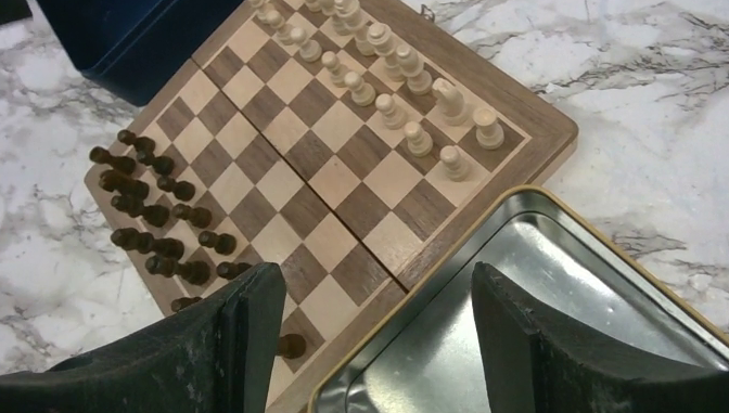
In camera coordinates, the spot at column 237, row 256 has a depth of 13.4 inches.
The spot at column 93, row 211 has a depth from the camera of 17.4 inches.
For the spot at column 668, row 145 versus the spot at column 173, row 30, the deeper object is the spot at column 173, row 30.
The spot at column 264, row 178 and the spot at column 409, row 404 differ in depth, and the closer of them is the spot at column 409, row 404.
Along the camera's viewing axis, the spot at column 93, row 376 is 2.5 inches out.
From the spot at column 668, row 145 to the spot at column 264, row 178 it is 10.6 inches.
